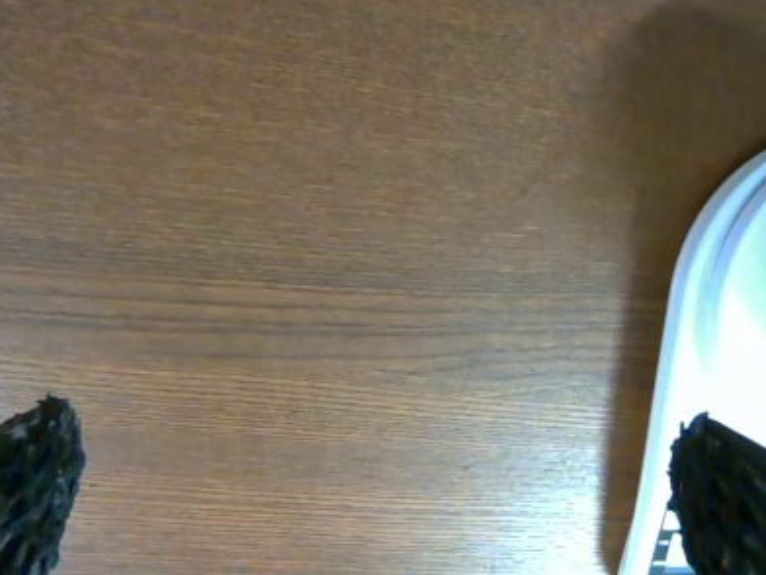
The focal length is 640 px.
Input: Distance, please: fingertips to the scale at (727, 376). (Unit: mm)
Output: Approximately 215 mm
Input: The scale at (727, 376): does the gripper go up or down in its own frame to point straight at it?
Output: Down
